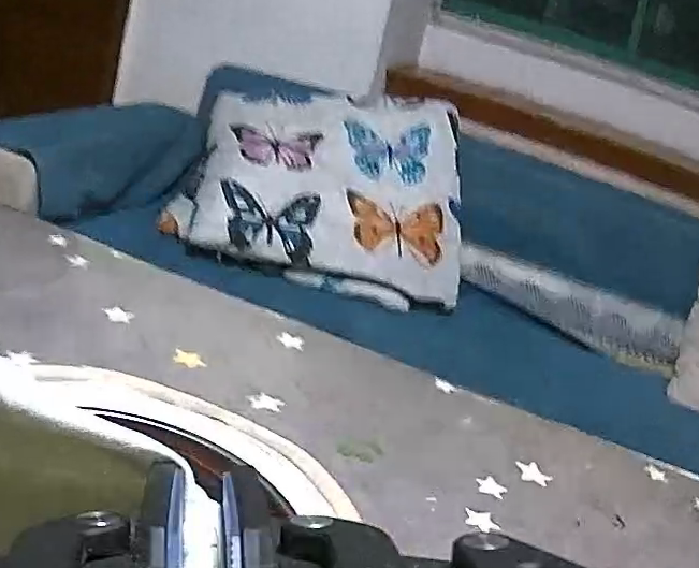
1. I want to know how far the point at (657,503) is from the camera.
Close to 0.598 metres.
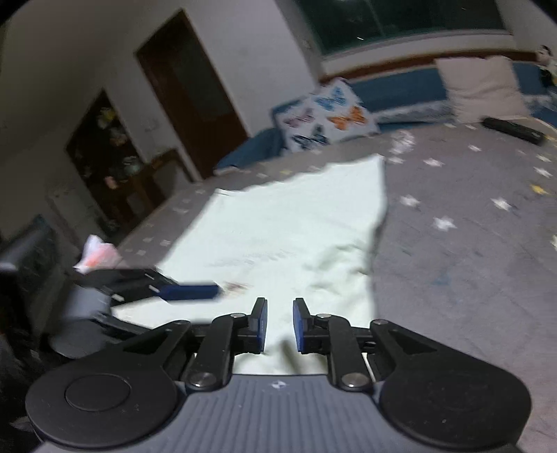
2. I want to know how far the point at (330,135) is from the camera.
Close to 1.545 metres.
